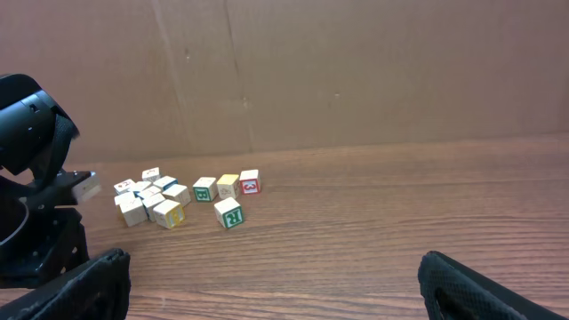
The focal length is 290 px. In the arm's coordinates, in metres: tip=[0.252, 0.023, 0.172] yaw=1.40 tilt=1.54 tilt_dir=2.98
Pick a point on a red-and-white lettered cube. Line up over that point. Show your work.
Red-and-white lettered cube: at (250, 178)
Where the gripper would land: below the picture
Gap right in the picture ≈ -0.075 m
Gap up in the picture ≈ 0.349 m
Picture right, in the arm's axes = (cos(yaw), sin(yaw)) = (cos(1.40), sin(1.40)) = (0.170, 0.985)
Picture up, in the arm's axes = (-sin(yaw), cos(yaw)) = (-0.985, 0.170)
Move = gap right × picture right + gap up × picture up = -0.075 × (0.170, 0.985) + 0.349 × (-0.985, 0.170) = (-0.357, -0.015) m
New position = tip + move = (0.252, 0.023) + (-0.357, -0.015) = (-0.105, 0.008) m
Length of the move = √((-0.357)² + (-0.015)²) = 0.357 m
Already lined up (within 0.02 m)? 0.357 ≥ 0.02, so no
